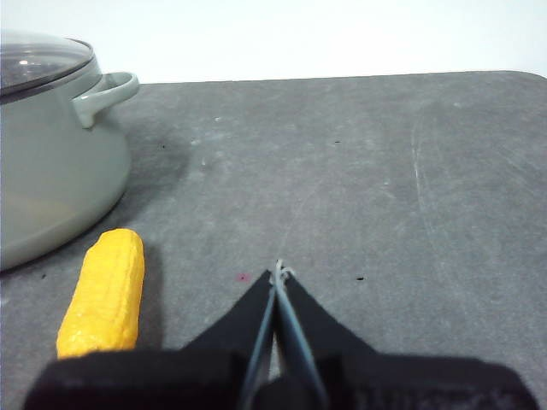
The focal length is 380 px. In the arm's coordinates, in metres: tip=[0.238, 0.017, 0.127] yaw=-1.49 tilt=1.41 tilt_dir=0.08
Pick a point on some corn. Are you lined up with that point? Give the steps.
Corn: pixel (105, 295)
Where the gripper would land if lowered vertically: below the picture
Gap right in the picture ≈ -0.109 m
Gap up in the picture ≈ 0.084 m
Picture right, in the arm's axes = (cos(yaw), sin(yaw)) = (cos(-1.49), sin(-1.49)) = (0.081, -0.997)
Picture up, in the arm's axes = (-sin(yaw), cos(yaw)) = (0.997, 0.081)
Move = gap right × picture right + gap up × picture up = -0.109 × (0.081, -0.997) + 0.084 × (0.997, 0.081) = (0.075, 0.115) m
Target = tip + move = (0.238, 0.017) + (0.075, 0.115) = (0.313, 0.132) m
Length of the move = √(0.075² + 0.115²) = 0.137 m
Lined up (within 0.02 m)? 0.137 ≥ 0.02, so no
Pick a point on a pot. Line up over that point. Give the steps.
Pot: pixel (55, 154)
Where the gripper would land if lowered vertically: below the picture
Gap right in the picture ≈ -0.166 m
Gap up in the picture ≈ 0.174 m
Picture right, in the arm's axes = (cos(yaw), sin(yaw)) = (cos(-1.49), sin(-1.49)) = (0.081, -0.997)
Picture up, in the arm's axes = (-sin(yaw), cos(yaw)) = (0.997, 0.081)
Move = gap right × picture right + gap up × picture up = -0.166 × (0.081, -0.997) + 0.174 × (0.997, 0.081) = (0.160, 0.180) m
Target = tip + move = (0.238, 0.017) + (0.160, 0.180) = (0.398, 0.197) m
Length of the move = √(0.160² + 0.180²) = 0.241 m
Lined up before the move (within 0.02 m)? 0.241 ≥ 0.02, so no
